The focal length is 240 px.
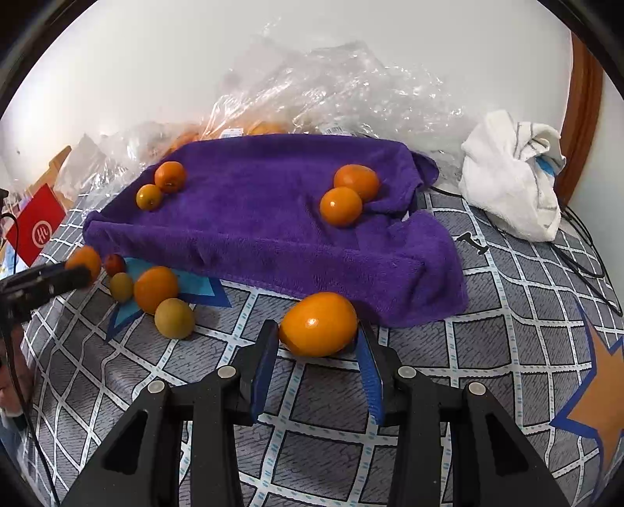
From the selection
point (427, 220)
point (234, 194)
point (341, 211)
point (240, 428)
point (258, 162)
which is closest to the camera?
point (240, 428)

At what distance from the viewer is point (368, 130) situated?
287 mm

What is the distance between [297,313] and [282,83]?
0.40m

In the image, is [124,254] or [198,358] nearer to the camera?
[198,358]

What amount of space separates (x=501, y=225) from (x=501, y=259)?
5.2cm

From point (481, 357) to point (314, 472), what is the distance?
4.38 inches

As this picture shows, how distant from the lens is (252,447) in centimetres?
9.0

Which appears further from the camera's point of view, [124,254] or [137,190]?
[137,190]

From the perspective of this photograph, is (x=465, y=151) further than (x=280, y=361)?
Yes

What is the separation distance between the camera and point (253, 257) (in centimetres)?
14.5

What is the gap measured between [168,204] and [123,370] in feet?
0.65

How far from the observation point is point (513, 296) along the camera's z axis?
0.13 metres

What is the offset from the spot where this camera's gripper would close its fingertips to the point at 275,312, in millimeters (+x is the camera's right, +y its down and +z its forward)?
(-26, -7, 19)

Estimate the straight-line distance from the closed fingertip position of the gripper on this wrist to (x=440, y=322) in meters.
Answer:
0.08

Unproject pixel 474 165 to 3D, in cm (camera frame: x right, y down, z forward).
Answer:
(17.7, -11.1, 20.9)

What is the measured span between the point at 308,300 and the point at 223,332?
6.4cm

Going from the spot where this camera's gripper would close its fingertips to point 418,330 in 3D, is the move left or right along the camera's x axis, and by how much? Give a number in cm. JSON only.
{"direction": "right", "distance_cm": 6.0}

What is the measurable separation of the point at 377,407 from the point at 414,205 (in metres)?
0.16

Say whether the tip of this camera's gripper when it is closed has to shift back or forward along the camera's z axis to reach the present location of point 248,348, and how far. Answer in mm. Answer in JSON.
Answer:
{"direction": "back", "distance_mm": 37}

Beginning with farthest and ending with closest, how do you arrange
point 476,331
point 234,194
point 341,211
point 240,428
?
point 234,194 → point 341,211 → point 476,331 → point 240,428

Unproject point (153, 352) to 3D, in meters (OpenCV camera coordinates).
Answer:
(-0.108, 0.058, 0.126)

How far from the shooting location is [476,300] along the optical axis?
0.14 meters

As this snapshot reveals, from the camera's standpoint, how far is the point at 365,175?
0.20 meters

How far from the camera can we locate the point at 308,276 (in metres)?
0.14

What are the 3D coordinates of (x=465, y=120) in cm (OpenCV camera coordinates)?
(23.8, -23.1, 27.8)

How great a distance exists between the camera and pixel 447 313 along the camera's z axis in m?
0.13

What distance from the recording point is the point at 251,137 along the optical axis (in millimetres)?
291
